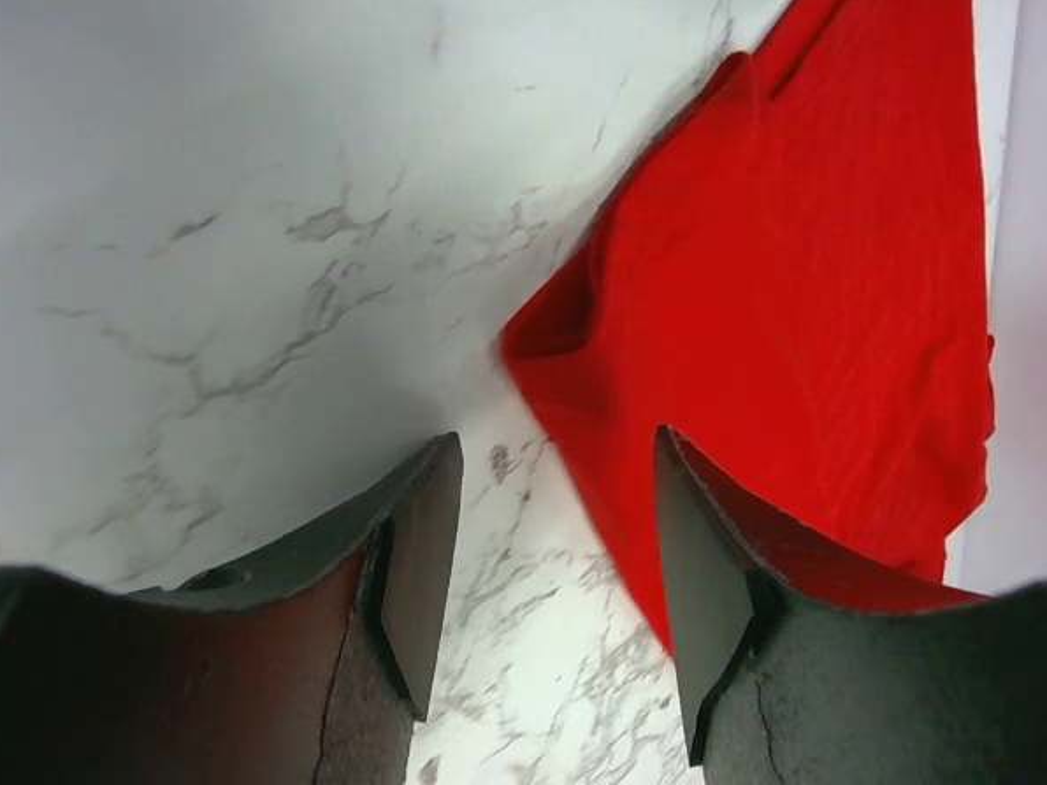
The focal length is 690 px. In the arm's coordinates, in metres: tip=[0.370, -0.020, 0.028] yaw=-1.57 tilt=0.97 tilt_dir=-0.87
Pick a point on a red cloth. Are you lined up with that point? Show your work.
Red cloth: at (773, 294)
Where the gripper would land if lowered straight down: (492, 429)
Offset right in the picture: about 0.130 m
Offset up in the picture: about 0.012 m
Picture right, in the arm's axes = (cos(yaw), sin(yaw)) = (cos(-1.57), sin(-1.57)) = (0.001, -1.000)
Picture up, in the arm's axes = (-sin(yaw), cos(yaw)) = (1.000, 0.001)
Move = offset right * picture right + offset up * picture up = 0.130 * (0.001, -1.000) + 0.012 * (1.000, 0.001) = (0.012, -0.130) m
Target = tip + move = (0.370, -0.020) + (0.012, -0.130) = (0.382, -0.150) m
Distance to move = sqrt(0.012^2 + (-0.130)^2) = 0.131 m
Lined up (within 0.02 m)? 0.131 >= 0.02, so no
